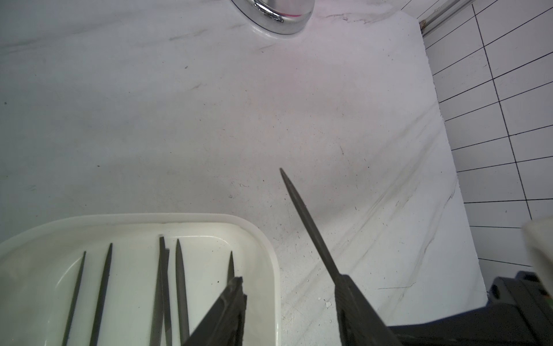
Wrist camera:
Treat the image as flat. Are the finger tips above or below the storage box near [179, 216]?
Below.

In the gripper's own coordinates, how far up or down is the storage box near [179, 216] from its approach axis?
Down: 3.0 cm.

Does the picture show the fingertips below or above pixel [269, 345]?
Above.

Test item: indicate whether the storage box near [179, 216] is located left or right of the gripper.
Left.

